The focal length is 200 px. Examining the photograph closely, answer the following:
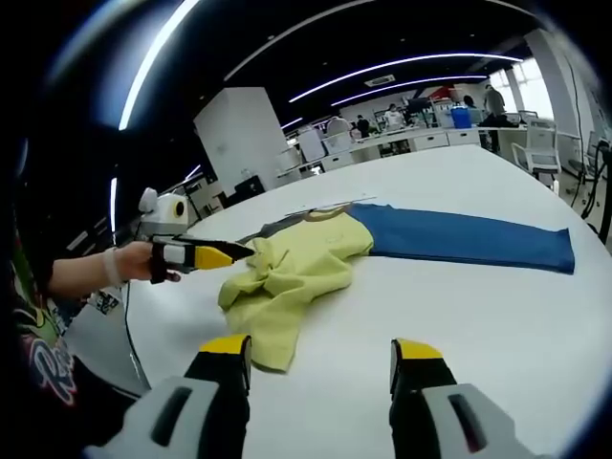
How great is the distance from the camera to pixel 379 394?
113 mm

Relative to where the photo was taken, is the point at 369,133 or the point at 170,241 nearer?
the point at 170,241

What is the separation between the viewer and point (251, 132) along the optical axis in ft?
8.356

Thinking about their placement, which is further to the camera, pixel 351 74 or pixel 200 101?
pixel 351 74

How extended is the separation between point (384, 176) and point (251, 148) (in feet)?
8.426

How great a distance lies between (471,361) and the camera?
9.8 centimetres

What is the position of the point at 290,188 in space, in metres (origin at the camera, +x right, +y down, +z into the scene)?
(-0.149, -0.306, 1.070)

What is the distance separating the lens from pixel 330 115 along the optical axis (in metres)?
5.211

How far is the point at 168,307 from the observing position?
0.368m

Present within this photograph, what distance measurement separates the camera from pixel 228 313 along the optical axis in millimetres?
269

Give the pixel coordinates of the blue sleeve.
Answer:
[469,243]

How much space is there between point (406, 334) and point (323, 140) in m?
2.475

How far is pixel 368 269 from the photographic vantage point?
0.248 meters

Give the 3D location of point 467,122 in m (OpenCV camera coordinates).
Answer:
(1.646, -1.342, 1.451)

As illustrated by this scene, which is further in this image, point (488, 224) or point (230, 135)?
point (230, 135)

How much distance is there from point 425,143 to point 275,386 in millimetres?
2313

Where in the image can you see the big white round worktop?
[497, 316]

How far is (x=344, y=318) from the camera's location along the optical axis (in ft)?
0.636

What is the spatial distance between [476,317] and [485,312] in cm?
1.1
